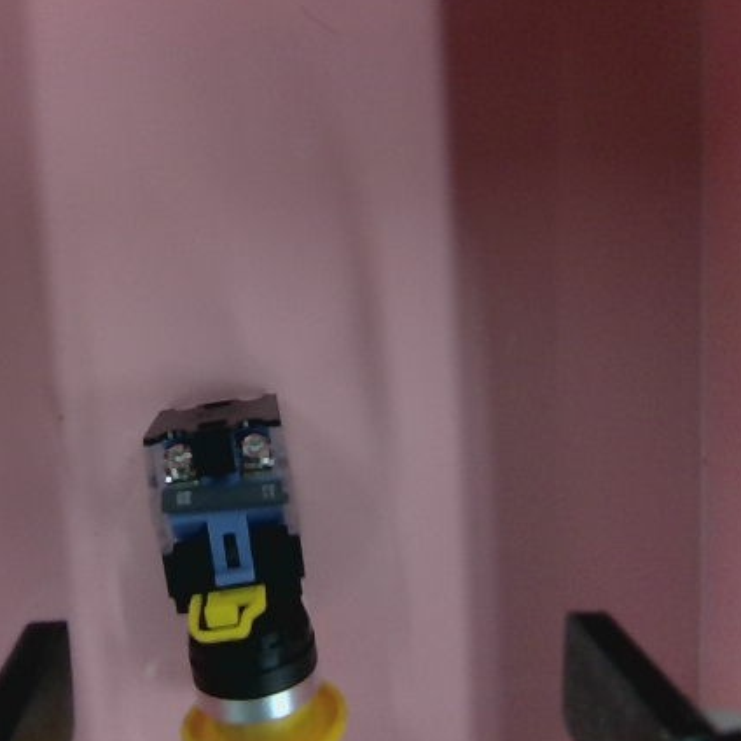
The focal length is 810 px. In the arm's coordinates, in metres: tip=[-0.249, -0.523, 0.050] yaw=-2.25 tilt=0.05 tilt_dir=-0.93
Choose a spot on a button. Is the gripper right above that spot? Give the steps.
Button: at (222, 586)
Going straight down, the gripper lands at: (307, 611)
Gap right in the image ≈ -0.018 m
Gap up in the image ≈ 0.008 m
Image right, in the arm's axes = (cos(yaw), sin(yaw)) = (cos(-2.25), sin(-2.25)) = (-0.628, -0.778)
Image up, in the arm's axes = (-sin(yaw), cos(yaw)) = (0.778, -0.628)
Move = gap right × image right + gap up × image up = -0.018 × (-0.628, -0.778) + 0.008 × (0.778, -0.628) = (0.018, 0.009) m
New position = tip + move = (-0.249, -0.523) + (0.018, 0.009) = (-0.231, -0.514) m
Distance to move = √(0.018² + 0.009²) = 0.02012 m
Lined up (within 0.02 m)? 0.02012 ≥ 0.02, so no
